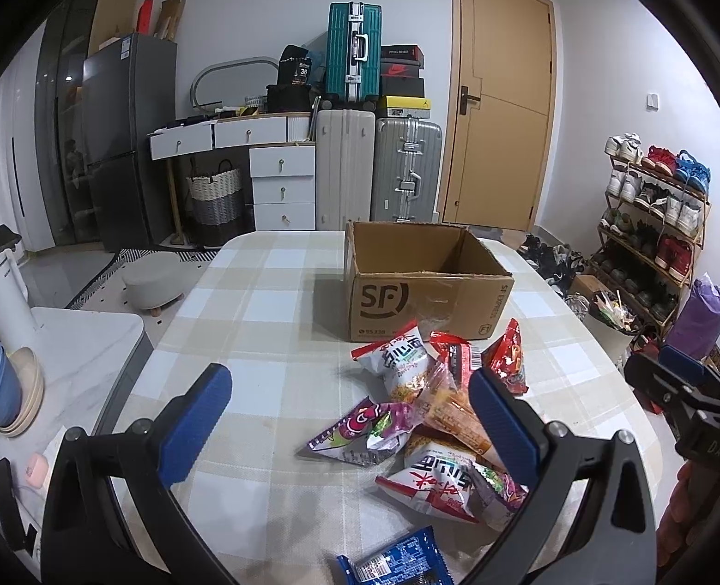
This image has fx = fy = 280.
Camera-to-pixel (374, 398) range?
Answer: 31.6 centimetres
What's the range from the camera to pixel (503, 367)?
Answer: 28.0 centimetres
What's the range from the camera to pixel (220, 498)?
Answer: 19.0 centimetres
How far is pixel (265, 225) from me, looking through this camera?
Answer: 182.6 centimetres
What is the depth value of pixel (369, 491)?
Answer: 21.7 centimetres
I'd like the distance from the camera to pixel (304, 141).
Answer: 154.2 centimetres
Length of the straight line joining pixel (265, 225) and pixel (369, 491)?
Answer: 185.1 centimetres
